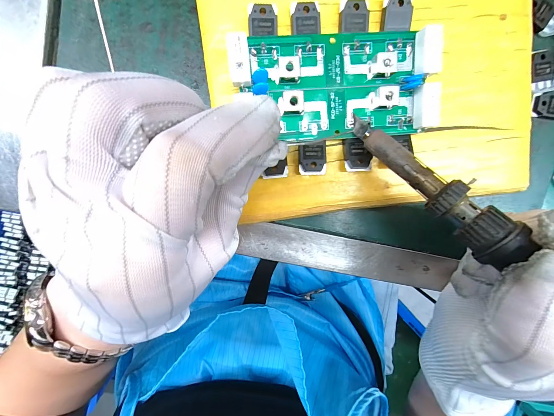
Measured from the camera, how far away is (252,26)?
0.13m

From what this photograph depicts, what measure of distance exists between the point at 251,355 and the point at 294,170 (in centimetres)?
20.4

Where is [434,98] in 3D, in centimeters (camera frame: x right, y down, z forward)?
(8.4, -5.8, 13.5)

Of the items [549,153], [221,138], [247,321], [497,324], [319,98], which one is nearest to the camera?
[221,138]

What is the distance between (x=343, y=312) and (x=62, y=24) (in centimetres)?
36.4

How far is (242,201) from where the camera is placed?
111mm

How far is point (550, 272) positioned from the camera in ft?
0.29

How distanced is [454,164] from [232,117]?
0.14 m

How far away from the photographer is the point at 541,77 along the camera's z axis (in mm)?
165

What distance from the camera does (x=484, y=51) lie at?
149 mm

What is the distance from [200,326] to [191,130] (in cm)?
25.0

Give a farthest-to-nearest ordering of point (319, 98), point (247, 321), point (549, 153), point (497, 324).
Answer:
point (247, 321) > point (549, 153) > point (319, 98) > point (497, 324)

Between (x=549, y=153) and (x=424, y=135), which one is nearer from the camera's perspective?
(x=424, y=135)

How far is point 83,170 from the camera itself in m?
0.07

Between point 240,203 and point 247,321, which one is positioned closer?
point 240,203

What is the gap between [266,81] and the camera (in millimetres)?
131

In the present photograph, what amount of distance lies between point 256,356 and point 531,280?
23.5 centimetres

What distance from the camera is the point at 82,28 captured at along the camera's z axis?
0.14 m

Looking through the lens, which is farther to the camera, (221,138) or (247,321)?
(247,321)

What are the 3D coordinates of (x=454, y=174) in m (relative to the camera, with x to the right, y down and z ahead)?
(0.109, -0.021, 0.157)

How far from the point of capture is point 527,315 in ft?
0.30

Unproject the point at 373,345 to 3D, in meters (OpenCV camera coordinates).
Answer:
(0.119, 0.169, 0.312)

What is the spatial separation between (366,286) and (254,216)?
0.751 ft
